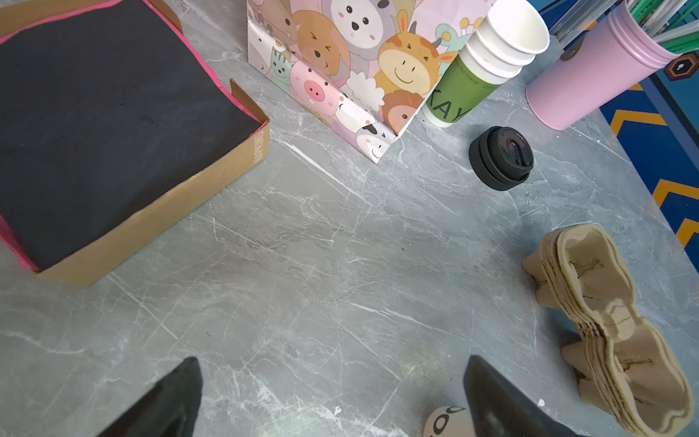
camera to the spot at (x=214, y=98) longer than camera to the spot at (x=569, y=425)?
No.

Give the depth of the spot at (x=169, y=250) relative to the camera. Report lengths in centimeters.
Approx. 24.6 cm.

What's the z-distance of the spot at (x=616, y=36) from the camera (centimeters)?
Approx. 40.9 cm.

